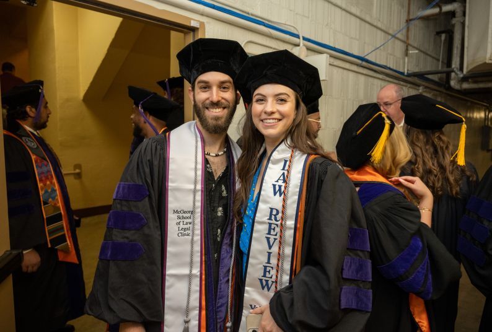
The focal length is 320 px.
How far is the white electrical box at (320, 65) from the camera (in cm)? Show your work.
Edge pixels: (321, 53), (321, 80)
Real size ≈ 28.4 cm
Size in the image = 80 - 53 = 27 px
Distance from the camera = focal length * real size / size in the image = 320 * 28.4 / 27 = 336.6 cm
